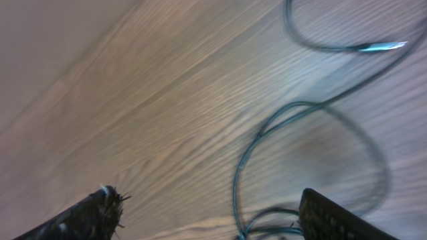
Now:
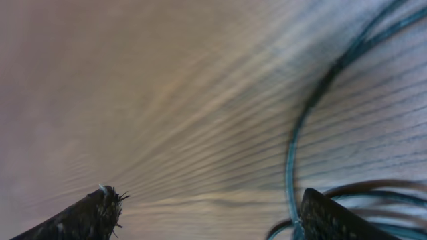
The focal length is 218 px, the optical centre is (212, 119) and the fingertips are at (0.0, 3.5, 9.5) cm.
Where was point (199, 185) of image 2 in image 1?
[184, 218]
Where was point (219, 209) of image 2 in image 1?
[197, 234]
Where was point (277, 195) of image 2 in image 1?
[230, 220]
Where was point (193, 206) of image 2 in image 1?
[180, 234]
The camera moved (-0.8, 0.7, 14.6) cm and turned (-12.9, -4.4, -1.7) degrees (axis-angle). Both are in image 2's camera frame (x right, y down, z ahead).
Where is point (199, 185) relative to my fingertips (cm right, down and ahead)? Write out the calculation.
In image 1: (184, 218)
Lens distortion: small, but the point shifts too little to triangulate reliably
Depth ≈ 22.7 cm
Right of the camera = (x - centre x) · depth / focal length = (199 - 212) · 22.7 / 218 = -1.4 cm
Down from the camera = (y - centre y) · depth / focal length = (185 - 119) · 22.7 / 218 = 6.9 cm
From the fingertips = (right, down, depth) - fingertips = (-1.4, 6.9, 22.7) - (0.0, 3.5, 9.5) = (-1.4, 3.4, 13.2) cm
Would the fingertips close on that exact spot? no
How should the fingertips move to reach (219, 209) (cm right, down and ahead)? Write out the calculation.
In image 1: (197, 234)
Lens distortion: small
Corrected for the turn = (197, 234) rotated by (12.9, 4.4, 1.7) degrees = (212, 177)
Disparity in y = 177 - 209 = -32 px
Pixels from centre = 177 - 119 = 58 px
Depth = (focal length · move down - pixels from centre · move ahead) / disparity = (218 · 0.7 - 58 · 14.6) / (-32) = (152.6 - 846.8) / (-32) = -694.2 / (-32) = 21.7 cm
Right of the camera = (x - centre x) · depth / focal length = (219 - 212) · 21.7 / 218 = 0.7 cm
Down from the camera = (y - centre y) · depth / focal length = (209 - 119) · 21.7 / 218 = 9.0 cm
From the fingertips = (right, down, depth) - fingertips = (0.7, 9.0, 21.7) - (0.0, 3.5, 9.5) = (0.7, 5.5, 12.2) cm
Would the fingertips close on that exact spot? no
